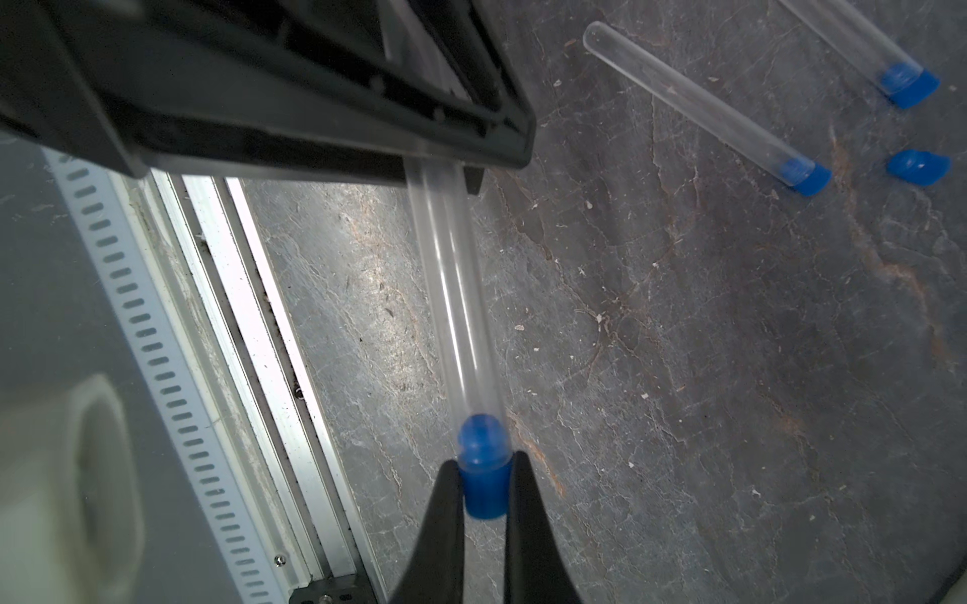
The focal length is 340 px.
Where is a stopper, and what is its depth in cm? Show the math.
Location: (484, 470)
Edges: (459, 466), (510, 466)
Size in the image = 510 − 459 = 51 px
Physical size ≈ 1.3 cm
Distance from the camera = focal length × physical size ÷ size in the image = 340 × 1.3 ÷ 51 = 8.7 cm
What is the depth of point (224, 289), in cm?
24.5
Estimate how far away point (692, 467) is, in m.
0.252
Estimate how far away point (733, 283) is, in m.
0.225
